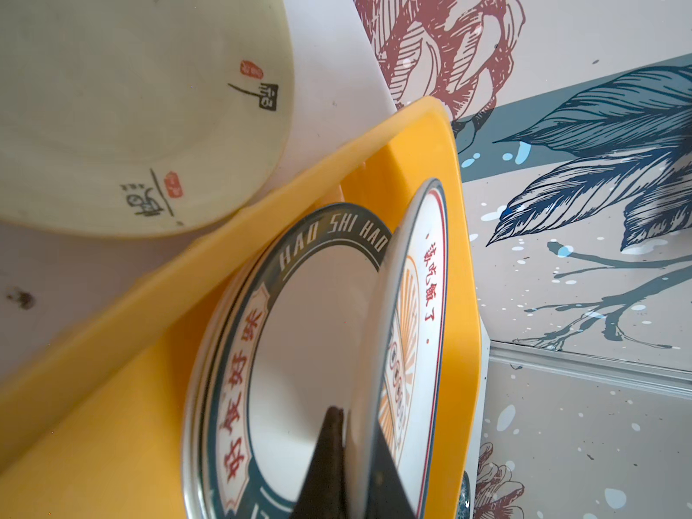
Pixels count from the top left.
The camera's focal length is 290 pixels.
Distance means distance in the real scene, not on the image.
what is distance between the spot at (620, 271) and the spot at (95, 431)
approx. 0.584 m
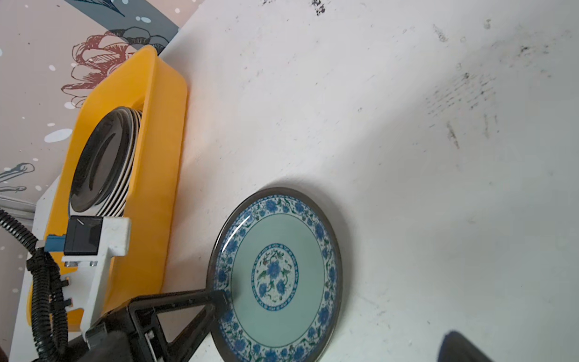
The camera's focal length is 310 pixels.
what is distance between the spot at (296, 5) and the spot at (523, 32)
approx. 0.242 m
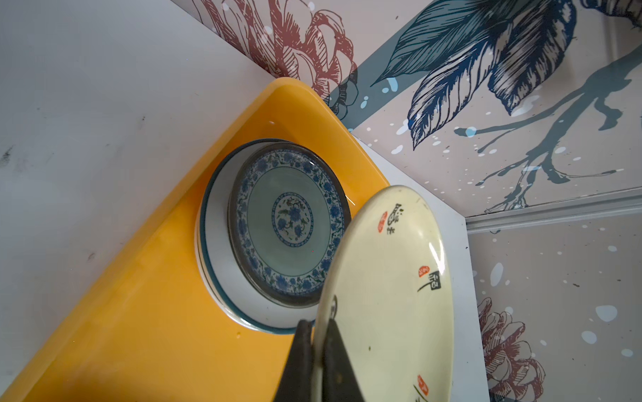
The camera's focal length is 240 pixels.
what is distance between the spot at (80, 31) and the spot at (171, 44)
approx. 0.073 m
